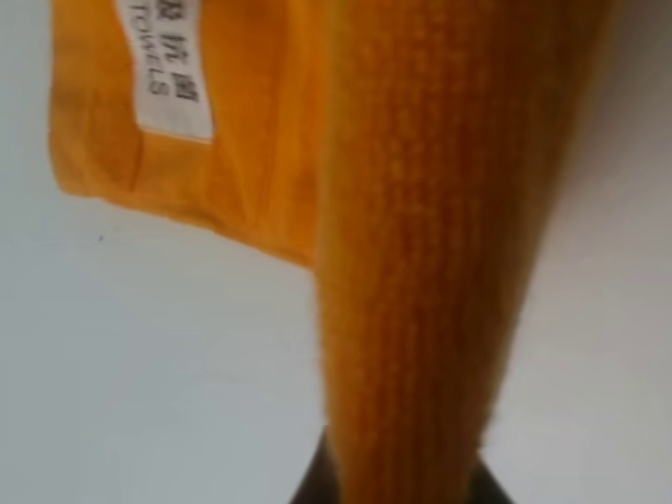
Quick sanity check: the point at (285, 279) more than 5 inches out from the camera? Yes
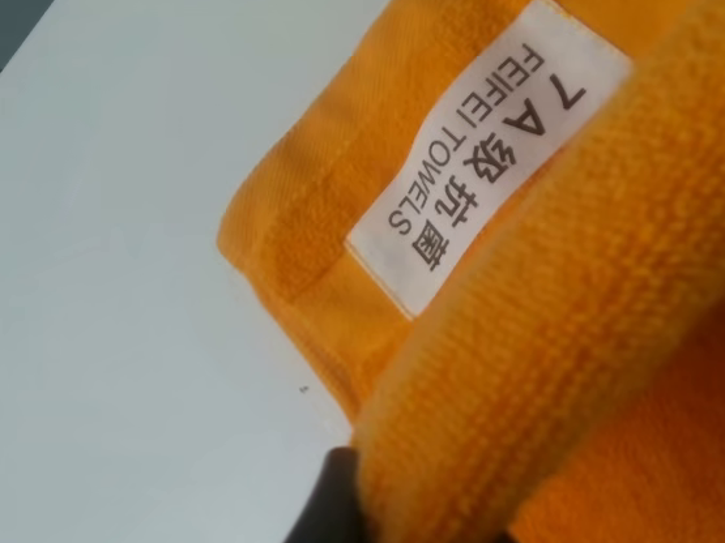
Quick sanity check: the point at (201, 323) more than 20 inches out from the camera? No
